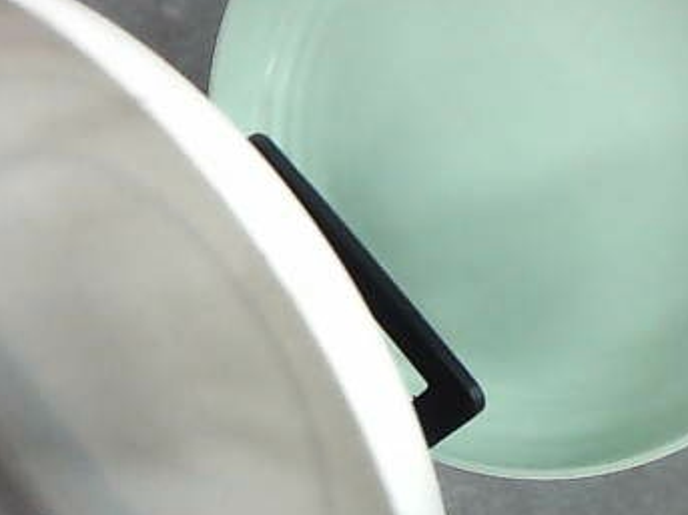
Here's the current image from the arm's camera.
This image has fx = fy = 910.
Q1. Is the distance from the camera to point (664, 221) greater than the distance to point (303, 465)?
a) No
b) Yes
A1. b

Q2. What's the depth to point (484, 133)?
a) 45 millimeters
b) 85 millimeters
c) 161 millimeters
d) 304 millimeters
A2. d

Q3. Estimate depth: point (181, 221).
a) 80 millimeters
b) 118 millimeters
c) 173 millimeters
d) 54 millimeters
A3. c

Q4. how much deeper in the frame is point (65, 457) than point (41, 137)
a) 51 millimeters
b) 26 millimeters
c) 14 millimeters
d) 98 millimeters
A4. a

